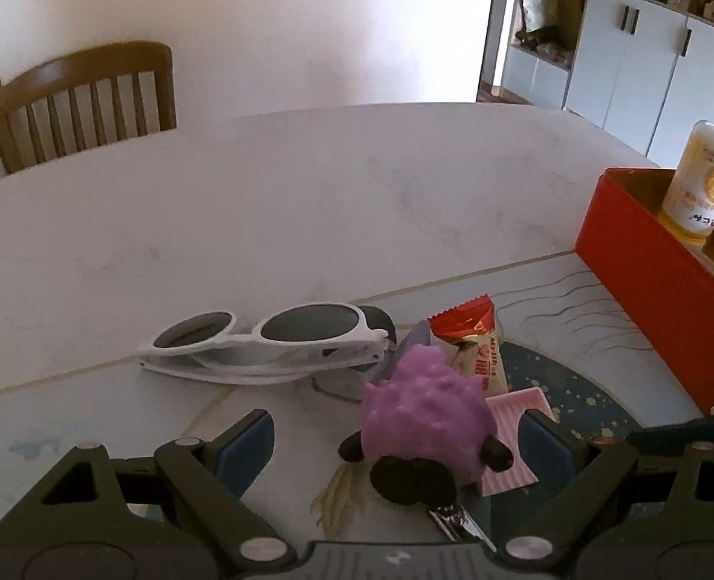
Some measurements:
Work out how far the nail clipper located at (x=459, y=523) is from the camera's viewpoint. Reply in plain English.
The camera is separated from the nail clipper located at (x=459, y=523) by 15.6 cm.
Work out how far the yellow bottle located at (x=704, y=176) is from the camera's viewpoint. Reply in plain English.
The camera is separated from the yellow bottle located at (x=704, y=176) by 23.2 cm.
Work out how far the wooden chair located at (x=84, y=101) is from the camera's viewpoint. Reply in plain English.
The camera is separated from the wooden chair located at (x=84, y=101) by 83.5 cm.
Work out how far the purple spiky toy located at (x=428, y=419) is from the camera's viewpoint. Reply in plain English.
The camera is separated from the purple spiky toy located at (x=428, y=419) by 14.7 cm.
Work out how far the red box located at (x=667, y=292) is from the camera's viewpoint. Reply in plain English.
The camera is separated from the red box located at (x=667, y=292) by 21.6 cm.
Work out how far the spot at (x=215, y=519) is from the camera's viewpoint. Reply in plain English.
The camera is separated from the spot at (x=215, y=519) by 6.8 cm.
